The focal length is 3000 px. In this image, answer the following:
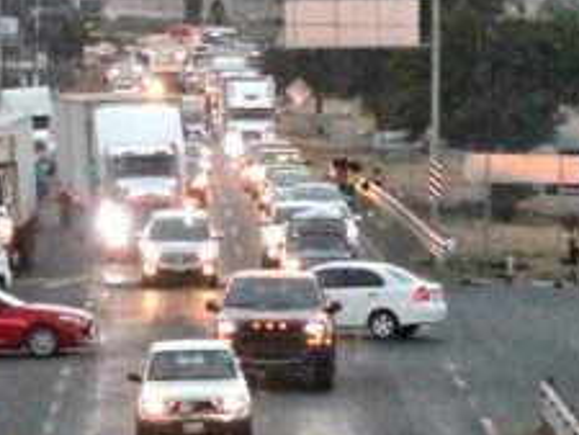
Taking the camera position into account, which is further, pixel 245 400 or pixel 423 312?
pixel 423 312

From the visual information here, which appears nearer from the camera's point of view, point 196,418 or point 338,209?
point 196,418

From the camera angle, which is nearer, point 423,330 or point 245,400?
point 245,400

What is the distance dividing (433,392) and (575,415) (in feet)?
20.8

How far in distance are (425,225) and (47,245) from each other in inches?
405

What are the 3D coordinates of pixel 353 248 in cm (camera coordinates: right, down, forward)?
(140, 67, 6546)

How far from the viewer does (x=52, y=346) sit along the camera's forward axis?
5290 centimetres

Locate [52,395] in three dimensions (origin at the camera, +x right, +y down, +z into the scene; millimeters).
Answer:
(-3772, 2828, 47755)

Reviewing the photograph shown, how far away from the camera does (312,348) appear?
47.5m

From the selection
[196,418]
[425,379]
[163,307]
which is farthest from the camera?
[163,307]

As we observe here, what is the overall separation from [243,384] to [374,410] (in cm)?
563

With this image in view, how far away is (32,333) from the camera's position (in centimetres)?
5278

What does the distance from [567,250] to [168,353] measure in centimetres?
3364

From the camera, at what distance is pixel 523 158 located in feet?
243

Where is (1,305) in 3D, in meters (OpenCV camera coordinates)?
(-5.07, 1.54, 52.75)

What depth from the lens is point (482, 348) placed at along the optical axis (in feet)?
180

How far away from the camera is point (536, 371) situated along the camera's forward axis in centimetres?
5116

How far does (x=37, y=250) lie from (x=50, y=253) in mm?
790

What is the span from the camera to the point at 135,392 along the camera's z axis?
47797 millimetres

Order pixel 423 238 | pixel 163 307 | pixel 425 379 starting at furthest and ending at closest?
pixel 423 238 > pixel 163 307 > pixel 425 379

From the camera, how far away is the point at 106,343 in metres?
54.9

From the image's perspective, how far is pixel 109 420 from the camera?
44.7 metres

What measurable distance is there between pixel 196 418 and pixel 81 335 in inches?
530
